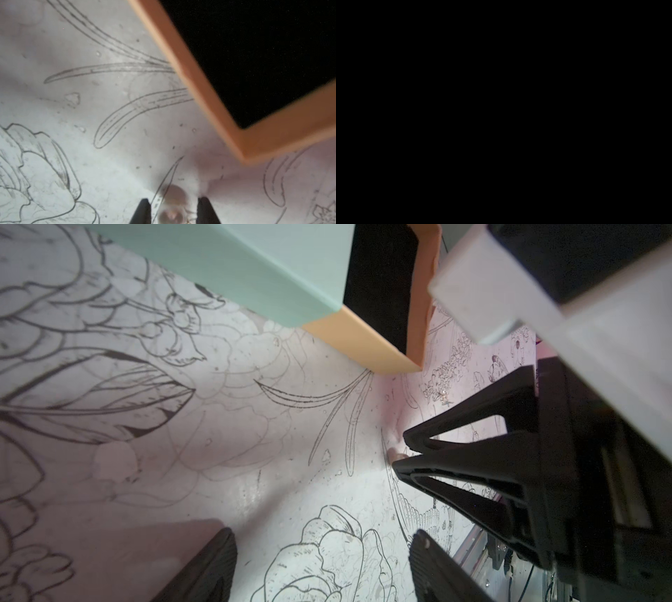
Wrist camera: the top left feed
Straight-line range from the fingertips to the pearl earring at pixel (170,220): 0.013 metres.
